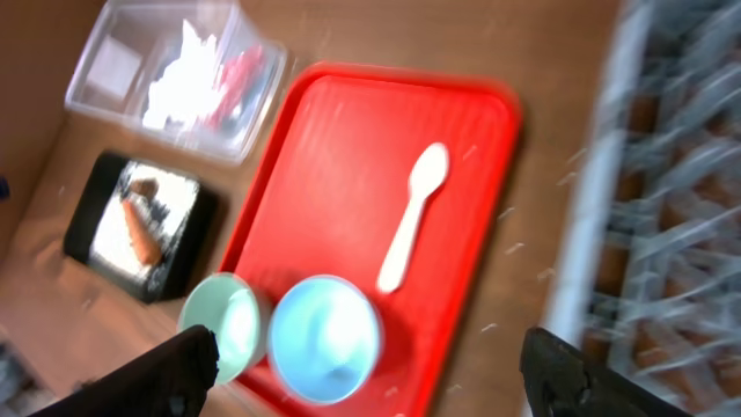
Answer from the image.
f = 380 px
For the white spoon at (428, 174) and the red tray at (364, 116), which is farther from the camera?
The red tray.
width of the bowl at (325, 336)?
About 11.8 cm.
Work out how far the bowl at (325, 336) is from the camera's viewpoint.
About 40.7 cm.
